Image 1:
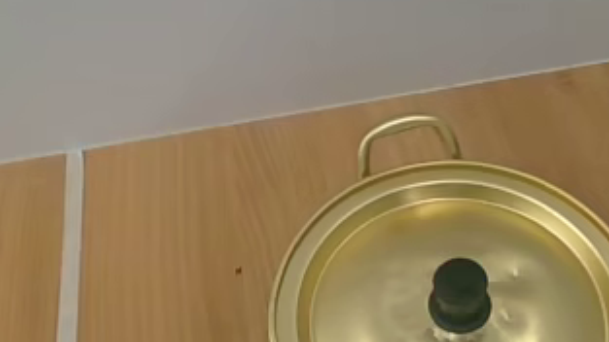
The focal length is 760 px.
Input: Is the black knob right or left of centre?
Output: right
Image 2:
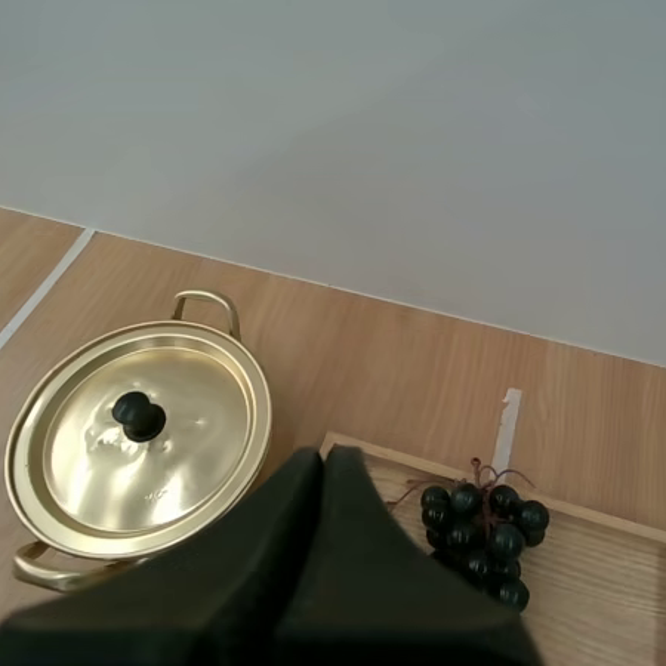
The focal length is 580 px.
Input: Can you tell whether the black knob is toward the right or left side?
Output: left
